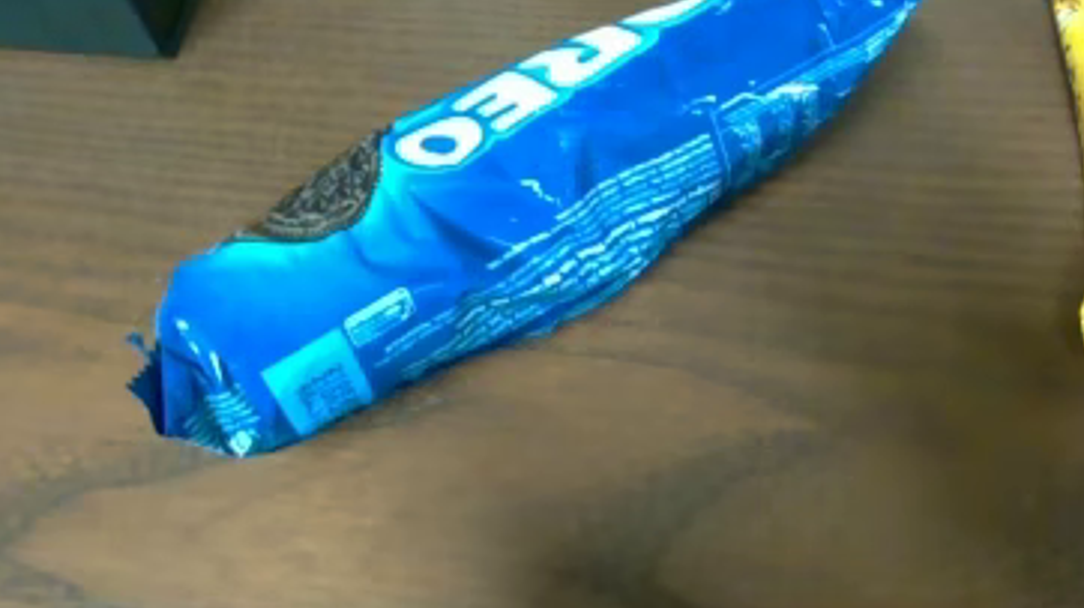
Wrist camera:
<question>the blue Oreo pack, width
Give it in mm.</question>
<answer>Approx. 52mm</answer>
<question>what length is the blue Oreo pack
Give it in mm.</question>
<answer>Approx. 172mm</answer>
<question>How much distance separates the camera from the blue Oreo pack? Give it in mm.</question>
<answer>Approx. 193mm</answer>
